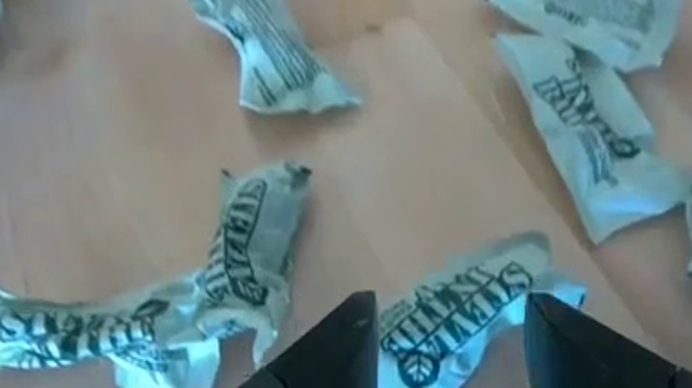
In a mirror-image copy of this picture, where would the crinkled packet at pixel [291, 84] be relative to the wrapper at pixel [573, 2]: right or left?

right

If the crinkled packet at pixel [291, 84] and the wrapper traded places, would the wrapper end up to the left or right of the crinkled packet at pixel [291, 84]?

left

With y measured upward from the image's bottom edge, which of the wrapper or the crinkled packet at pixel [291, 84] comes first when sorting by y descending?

the wrapper

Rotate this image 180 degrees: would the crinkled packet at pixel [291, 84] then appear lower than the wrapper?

no

